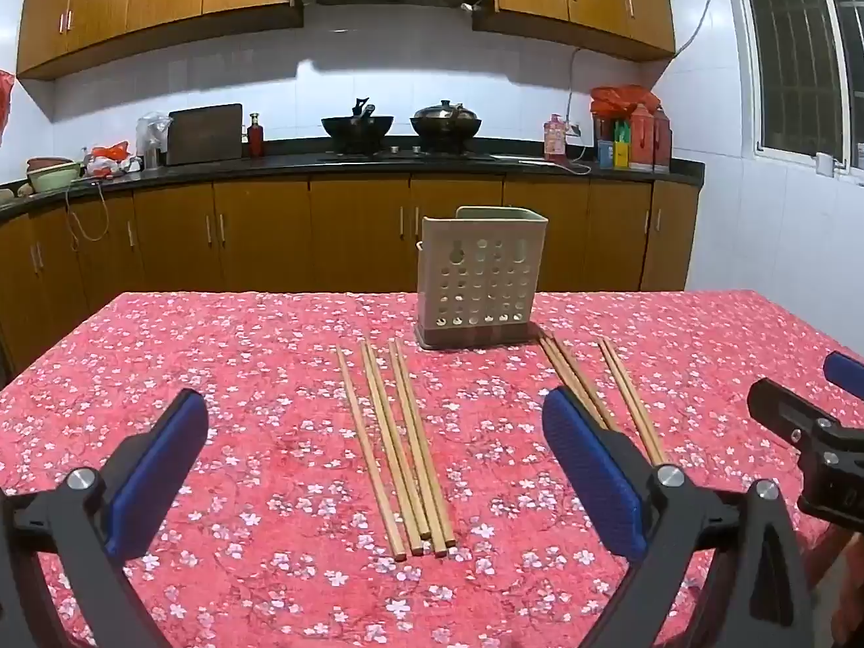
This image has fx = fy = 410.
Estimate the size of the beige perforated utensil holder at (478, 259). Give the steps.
Real span ≈ 15.3 cm
Opposite edges: (480, 346), (482, 206)
Span in the image = sqrt((482 - 480)^2 + (346 - 206)^2) = 140 px
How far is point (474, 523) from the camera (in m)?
0.210
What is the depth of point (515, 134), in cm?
194.3
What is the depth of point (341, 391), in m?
0.349
